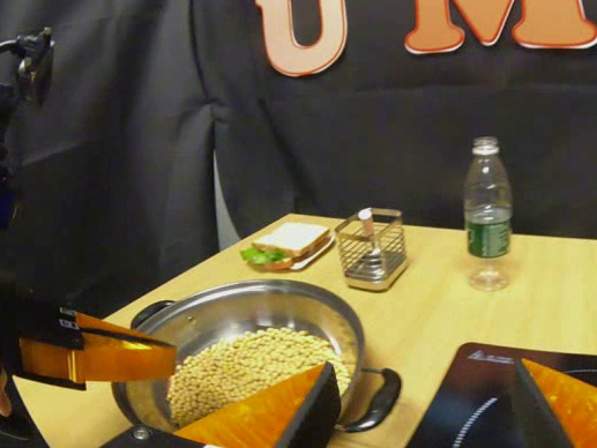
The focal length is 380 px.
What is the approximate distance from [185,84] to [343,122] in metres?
0.519

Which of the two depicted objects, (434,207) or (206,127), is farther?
(206,127)

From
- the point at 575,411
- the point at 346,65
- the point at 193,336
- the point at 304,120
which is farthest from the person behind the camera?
the point at 304,120

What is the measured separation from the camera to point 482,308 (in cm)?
42.4

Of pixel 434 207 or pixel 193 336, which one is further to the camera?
pixel 434 207

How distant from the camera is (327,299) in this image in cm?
40.1

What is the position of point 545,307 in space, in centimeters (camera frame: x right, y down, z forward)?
(30.0, 12.7, 38.0)

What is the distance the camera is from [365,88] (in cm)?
71.1

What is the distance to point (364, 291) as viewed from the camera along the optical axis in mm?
544

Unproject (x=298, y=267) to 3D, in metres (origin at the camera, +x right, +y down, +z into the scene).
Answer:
(-0.002, 0.083, 0.638)

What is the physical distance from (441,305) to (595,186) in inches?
14.86

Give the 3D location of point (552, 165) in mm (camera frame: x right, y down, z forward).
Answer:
(436, -117, 531)

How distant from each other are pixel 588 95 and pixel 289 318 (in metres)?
0.596

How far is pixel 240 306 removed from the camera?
0.444 metres

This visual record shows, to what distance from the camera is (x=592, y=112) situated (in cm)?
43.9

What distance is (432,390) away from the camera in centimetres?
31.9

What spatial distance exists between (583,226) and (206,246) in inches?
38.79

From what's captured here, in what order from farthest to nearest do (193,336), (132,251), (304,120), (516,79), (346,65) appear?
(132,251) → (304,120) → (346,65) → (516,79) → (193,336)

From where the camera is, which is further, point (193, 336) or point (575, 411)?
point (193, 336)

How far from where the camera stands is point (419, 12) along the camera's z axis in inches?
21.94

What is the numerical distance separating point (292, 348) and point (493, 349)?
21.2cm

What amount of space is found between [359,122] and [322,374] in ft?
2.317

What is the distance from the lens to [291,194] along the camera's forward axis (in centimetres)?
99.6
